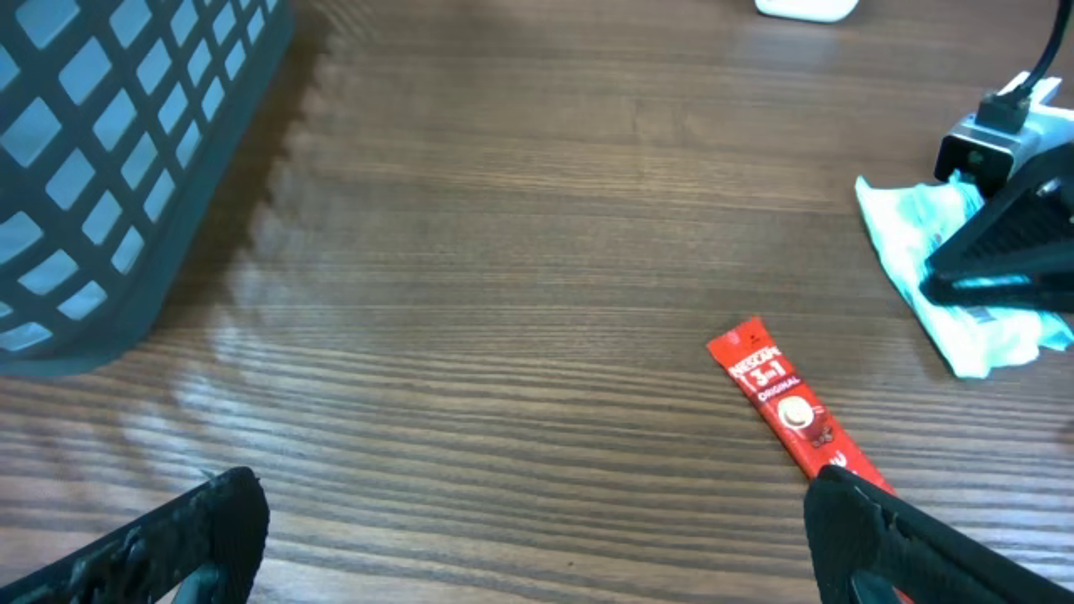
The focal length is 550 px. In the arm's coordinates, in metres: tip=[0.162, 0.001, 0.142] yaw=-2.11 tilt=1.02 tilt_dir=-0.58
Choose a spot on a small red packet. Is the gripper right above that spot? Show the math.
Small red packet: pixel (818, 443)
Spot straight below the gripper: (510, 581)
Error right in the image ≈ 0.145 m
Error up in the image ≈ 0.060 m
Image right, in the arm's axes = (cos(yaw), sin(yaw)) = (cos(-2.11), sin(-2.11)) = (-0.513, -0.858)
Image up, in the arm's axes = (-sin(yaw), cos(yaw)) = (0.858, -0.513)
Move = error right × image right + error up × image up = 0.145 × (-0.513, -0.858) + 0.060 × (0.858, -0.513) = (-0.023, -0.155) m
Goal = tip + move = (0.162, 0.001) + (-0.023, -0.155) = (0.139, -0.154) m
Distance to move = √((-0.023)² + (-0.155)²) = 0.157 m
Lined up (within 0.02 m)? 0.157 ≥ 0.02, so no
